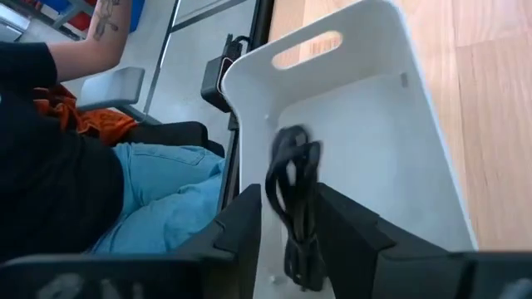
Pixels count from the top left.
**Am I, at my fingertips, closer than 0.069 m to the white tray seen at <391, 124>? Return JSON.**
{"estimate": false}

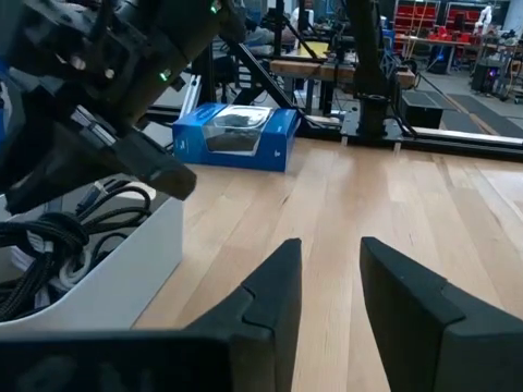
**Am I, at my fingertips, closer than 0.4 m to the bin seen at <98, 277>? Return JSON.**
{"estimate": true}

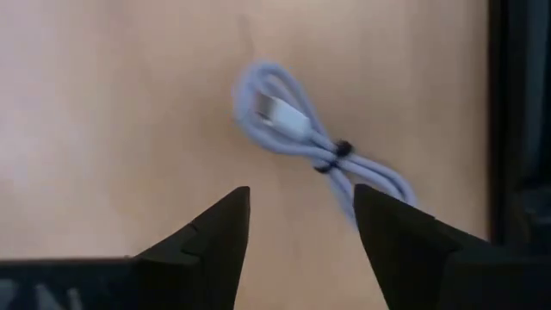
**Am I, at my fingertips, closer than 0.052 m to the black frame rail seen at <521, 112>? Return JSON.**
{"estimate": false}

